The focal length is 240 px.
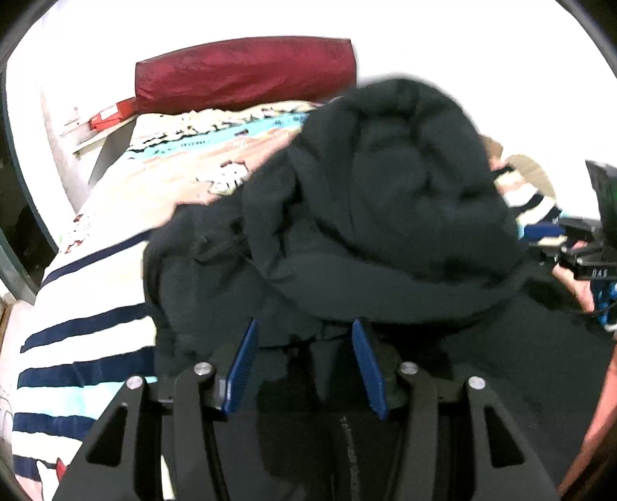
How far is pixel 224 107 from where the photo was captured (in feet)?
3.931

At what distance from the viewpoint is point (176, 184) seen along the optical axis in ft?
1.687

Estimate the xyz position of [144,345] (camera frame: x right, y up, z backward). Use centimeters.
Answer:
(-18.5, -10.5, -20.8)

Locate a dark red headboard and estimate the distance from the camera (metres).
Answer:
(247, 74), 1.122 metres

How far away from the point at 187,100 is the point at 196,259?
1413mm

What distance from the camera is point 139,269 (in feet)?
0.994

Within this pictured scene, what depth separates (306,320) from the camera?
0.506 feet

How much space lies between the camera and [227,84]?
1116mm

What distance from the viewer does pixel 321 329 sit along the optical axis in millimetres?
150

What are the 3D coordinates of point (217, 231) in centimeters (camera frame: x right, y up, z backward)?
(-8.2, 1.8, -20.6)

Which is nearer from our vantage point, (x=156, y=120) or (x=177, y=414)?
(x=177, y=414)

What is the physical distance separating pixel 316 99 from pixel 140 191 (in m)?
1.307

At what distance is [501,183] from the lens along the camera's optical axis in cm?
54.9

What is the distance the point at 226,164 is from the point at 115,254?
0.391m

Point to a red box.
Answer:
(110, 113)

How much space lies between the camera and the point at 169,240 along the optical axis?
20.4cm

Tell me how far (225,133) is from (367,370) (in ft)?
3.548

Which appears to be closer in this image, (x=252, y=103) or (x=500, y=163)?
(x=500, y=163)

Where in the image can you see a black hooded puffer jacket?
(388,214)

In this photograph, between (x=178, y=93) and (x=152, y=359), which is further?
(x=178, y=93)
